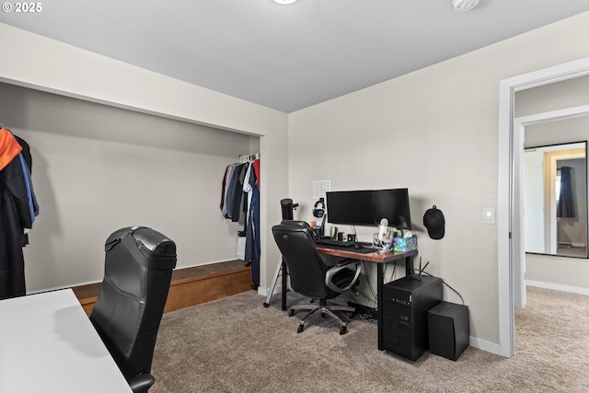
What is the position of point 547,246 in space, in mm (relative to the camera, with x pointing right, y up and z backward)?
(3524, -693, -4152)

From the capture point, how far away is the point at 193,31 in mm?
2217

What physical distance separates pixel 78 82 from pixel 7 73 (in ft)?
1.39

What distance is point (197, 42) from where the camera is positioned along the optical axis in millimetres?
2373

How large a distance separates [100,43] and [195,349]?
2599 millimetres

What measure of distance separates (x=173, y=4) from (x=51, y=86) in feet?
4.07

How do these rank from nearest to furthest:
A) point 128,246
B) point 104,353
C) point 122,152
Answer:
point 104,353
point 128,246
point 122,152

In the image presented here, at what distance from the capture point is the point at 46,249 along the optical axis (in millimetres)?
3127

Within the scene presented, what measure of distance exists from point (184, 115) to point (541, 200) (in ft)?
16.2

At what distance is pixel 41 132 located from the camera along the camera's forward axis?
10.2 ft

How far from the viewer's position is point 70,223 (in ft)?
10.8

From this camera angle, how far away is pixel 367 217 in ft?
10.4

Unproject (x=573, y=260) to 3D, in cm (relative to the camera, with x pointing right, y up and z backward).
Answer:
(367, -85, -391)

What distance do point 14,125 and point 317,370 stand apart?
144 inches

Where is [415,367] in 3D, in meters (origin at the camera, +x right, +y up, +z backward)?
(0.89, -1.26, -2.19)

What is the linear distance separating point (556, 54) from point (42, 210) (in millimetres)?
4780

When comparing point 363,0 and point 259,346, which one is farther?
point 259,346

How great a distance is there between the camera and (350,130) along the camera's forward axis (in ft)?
11.6

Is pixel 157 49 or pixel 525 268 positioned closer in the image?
pixel 157 49

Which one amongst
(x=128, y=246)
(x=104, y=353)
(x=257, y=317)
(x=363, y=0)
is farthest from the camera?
(x=257, y=317)

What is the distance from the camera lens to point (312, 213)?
3.92 meters

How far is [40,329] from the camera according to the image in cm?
114

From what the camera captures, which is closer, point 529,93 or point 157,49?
point 157,49
